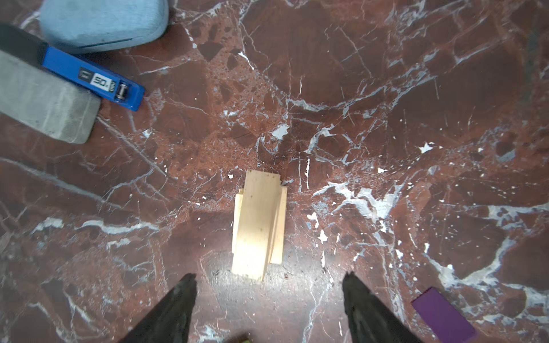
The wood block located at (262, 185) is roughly 2.7 centimetres across.
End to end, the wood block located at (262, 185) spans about 7.4 centimetres.
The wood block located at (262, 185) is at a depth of 14.3 centimetres.
